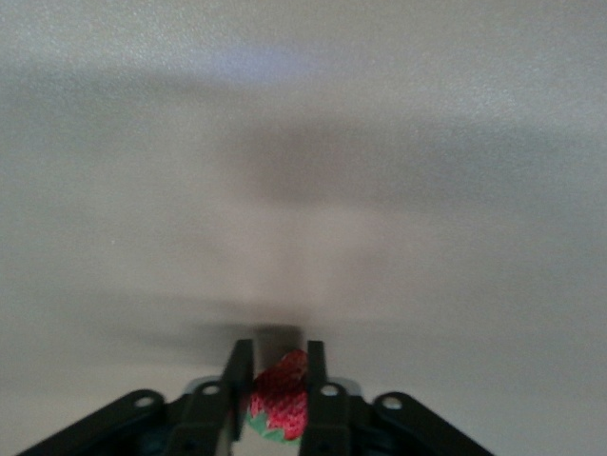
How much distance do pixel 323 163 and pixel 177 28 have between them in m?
0.069

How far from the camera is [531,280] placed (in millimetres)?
162

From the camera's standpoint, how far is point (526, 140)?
0.143m

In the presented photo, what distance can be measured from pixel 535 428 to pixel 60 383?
23.8 centimetres

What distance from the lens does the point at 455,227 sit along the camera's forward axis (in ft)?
0.502

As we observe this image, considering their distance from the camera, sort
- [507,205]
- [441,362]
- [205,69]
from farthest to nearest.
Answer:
[441,362] > [507,205] > [205,69]

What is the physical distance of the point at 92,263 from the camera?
152 mm

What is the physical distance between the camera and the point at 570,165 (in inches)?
5.77

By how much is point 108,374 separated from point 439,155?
0.174m

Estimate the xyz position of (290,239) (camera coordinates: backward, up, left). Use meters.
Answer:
(-0.152, -0.005, 0.005)

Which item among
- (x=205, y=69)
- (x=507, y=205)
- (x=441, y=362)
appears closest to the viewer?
(x=205, y=69)

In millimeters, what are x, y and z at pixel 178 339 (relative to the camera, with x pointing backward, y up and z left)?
(-165, -50, 56)

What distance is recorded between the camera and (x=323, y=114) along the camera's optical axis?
13.7 cm

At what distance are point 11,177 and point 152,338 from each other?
0.085 metres

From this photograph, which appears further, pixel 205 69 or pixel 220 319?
pixel 220 319

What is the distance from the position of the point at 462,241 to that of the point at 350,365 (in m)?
0.076

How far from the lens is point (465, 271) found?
0.160 meters

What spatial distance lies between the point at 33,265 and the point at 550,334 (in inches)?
9.13

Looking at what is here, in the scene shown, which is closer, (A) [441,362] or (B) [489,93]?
(B) [489,93]

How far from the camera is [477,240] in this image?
0.155 m

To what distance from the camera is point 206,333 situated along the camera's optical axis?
0.539ft

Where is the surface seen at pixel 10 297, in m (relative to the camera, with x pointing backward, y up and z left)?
(-0.155, -0.029, 0.124)
